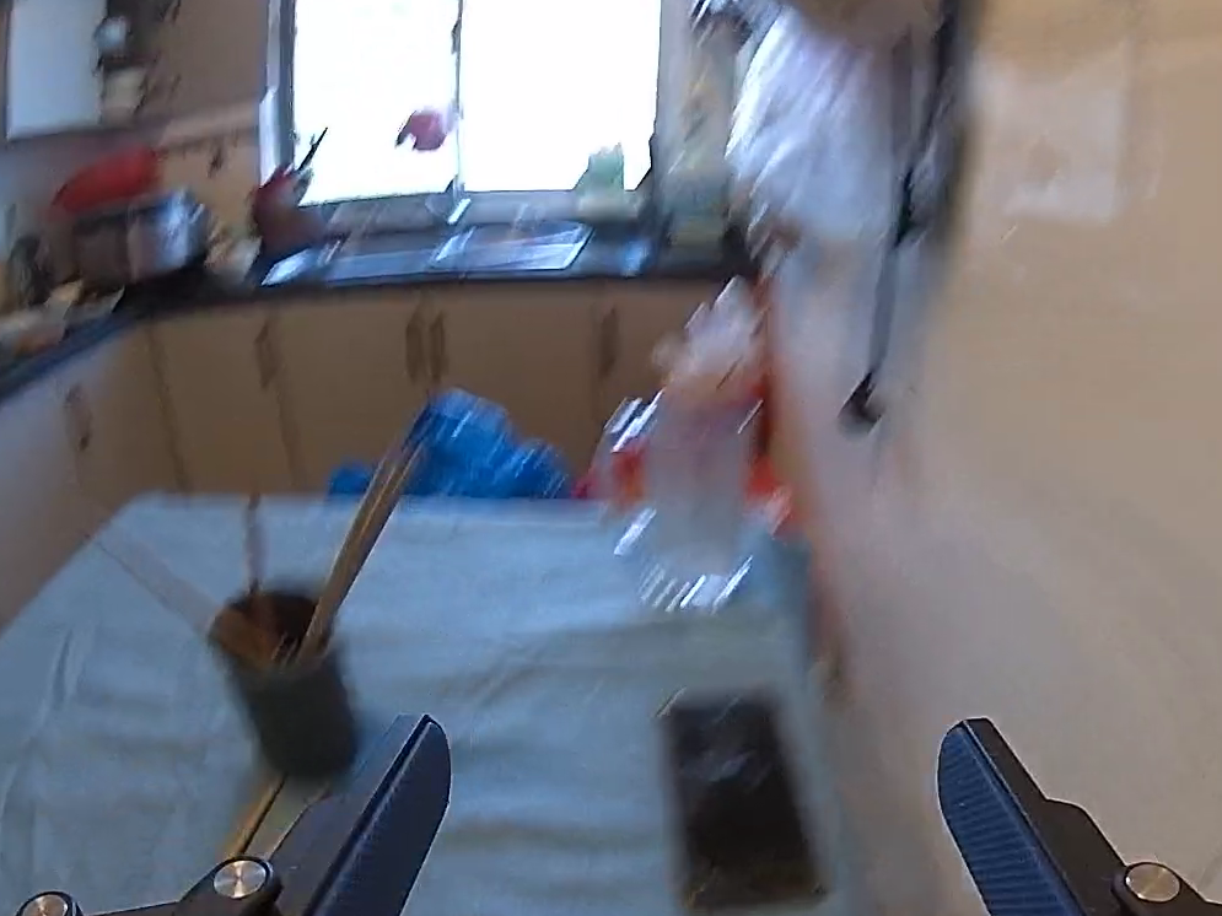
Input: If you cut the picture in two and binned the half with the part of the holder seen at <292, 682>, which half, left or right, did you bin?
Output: left
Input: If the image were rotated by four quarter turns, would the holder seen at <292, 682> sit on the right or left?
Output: left
